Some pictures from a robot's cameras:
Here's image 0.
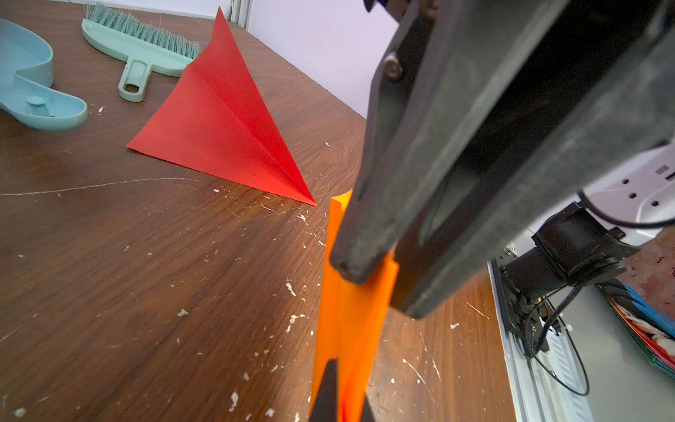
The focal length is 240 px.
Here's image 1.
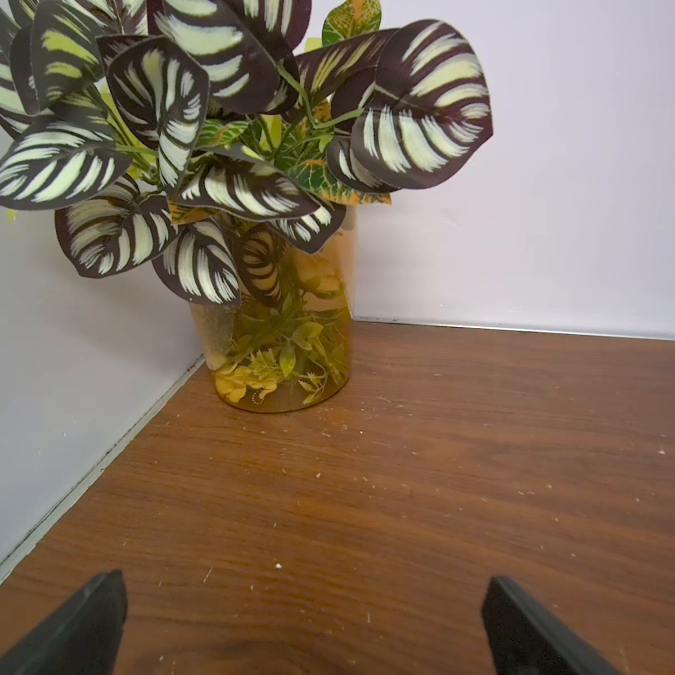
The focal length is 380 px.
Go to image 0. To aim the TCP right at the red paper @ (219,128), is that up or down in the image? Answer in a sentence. The gripper, to aim squarely at the red paper @ (219,128), must move in the image up.
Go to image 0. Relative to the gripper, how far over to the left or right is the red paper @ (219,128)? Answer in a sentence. The side offset from the fingertips to the red paper @ (219,128) works out to 147 millimeters to the left.
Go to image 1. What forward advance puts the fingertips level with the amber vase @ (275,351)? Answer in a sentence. The forward distance from the fingertips along the gripper's axis to the amber vase @ (275,351) is 233 millimeters.
